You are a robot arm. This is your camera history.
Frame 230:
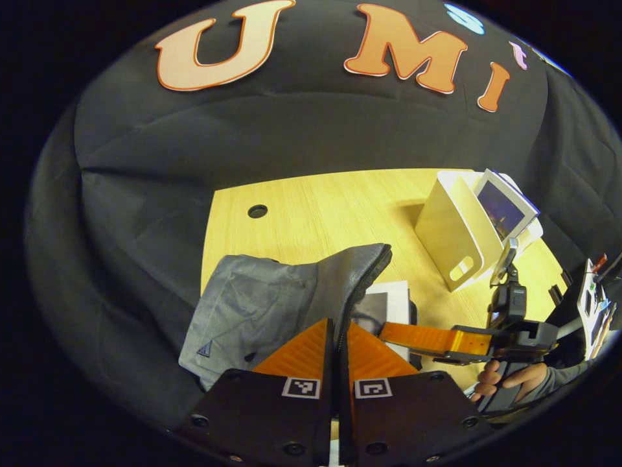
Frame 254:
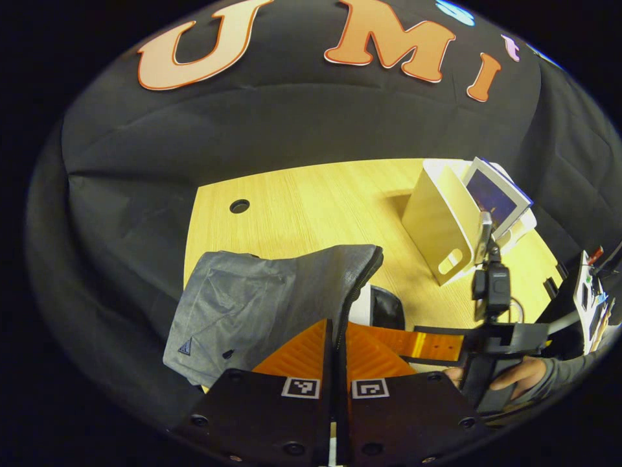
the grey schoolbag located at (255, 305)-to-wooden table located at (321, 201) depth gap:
23.4 cm
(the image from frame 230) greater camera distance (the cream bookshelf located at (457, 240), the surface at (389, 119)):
The surface at (389, 119)
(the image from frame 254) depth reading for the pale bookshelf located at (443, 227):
35.9 cm
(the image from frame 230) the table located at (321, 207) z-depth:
59.3 cm
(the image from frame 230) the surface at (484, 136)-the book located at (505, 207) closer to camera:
The book located at (505, 207)
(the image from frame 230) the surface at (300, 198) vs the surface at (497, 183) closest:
The surface at (497, 183)
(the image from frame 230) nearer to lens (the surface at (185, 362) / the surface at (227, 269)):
The surface at (185, 362)
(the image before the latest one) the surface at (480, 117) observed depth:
47.0 cm
